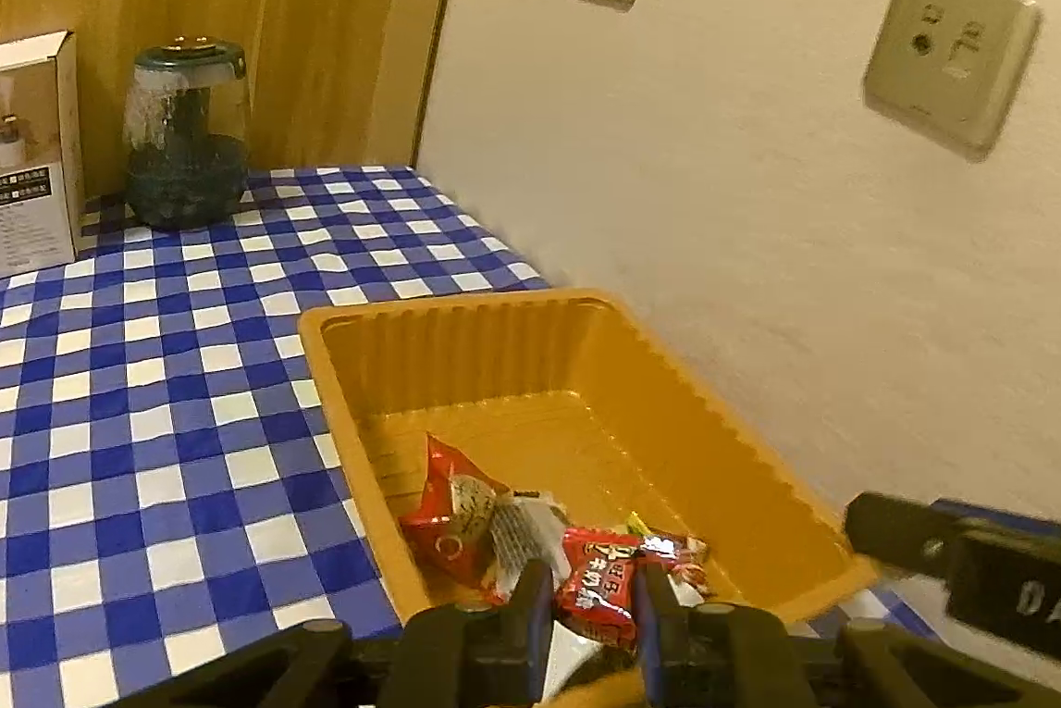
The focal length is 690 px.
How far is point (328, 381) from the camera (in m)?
0.32
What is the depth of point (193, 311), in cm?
44.3
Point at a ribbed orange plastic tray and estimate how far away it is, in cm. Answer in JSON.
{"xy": [551, 389], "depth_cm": 46.4}
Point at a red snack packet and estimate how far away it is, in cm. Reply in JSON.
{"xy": [449, 527], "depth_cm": 30.8}
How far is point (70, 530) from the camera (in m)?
0.27
